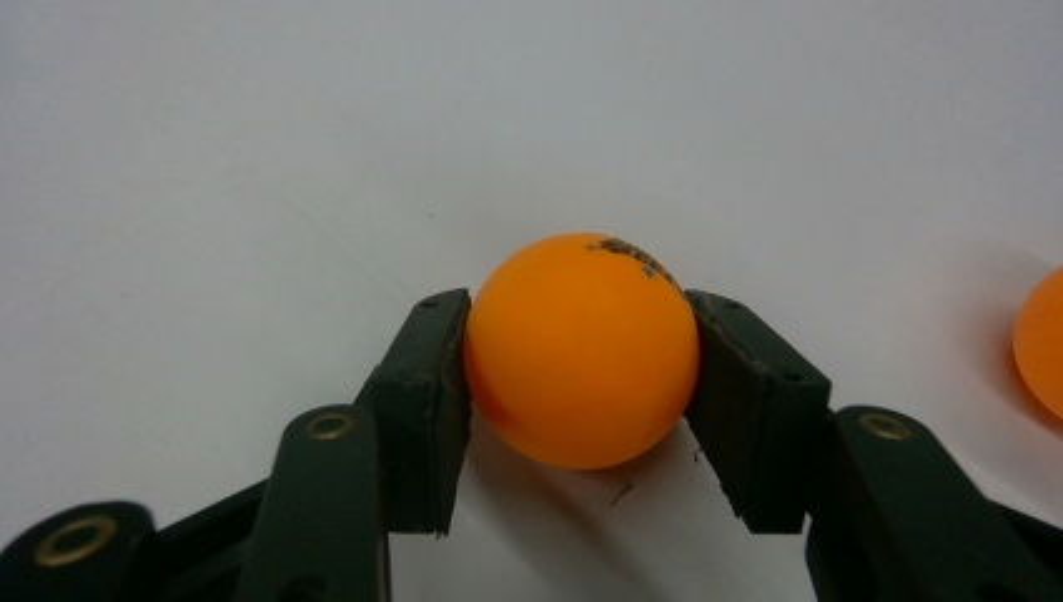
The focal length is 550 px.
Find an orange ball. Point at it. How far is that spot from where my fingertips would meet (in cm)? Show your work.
Where the fingertips would meet: at (573, 331), depth ≈ 11.2 cm
Orange ball: at (580, 329), depth ≈ 6.9 cm
Ahead = object depth - fingertip depth = 6.9 - 11.2 = -4.3 cm
Right of the fingertips ≈ -0.3 cm
Down from the fingertips ≈ -0.3 cm
Total distance = √(ahead² + right² + down²) = √((-4.3)² + (-0.3)² + (-0.3)²) = 4.3 cm
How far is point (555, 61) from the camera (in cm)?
15.6
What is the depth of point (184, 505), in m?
0.102
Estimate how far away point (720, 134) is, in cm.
14.8
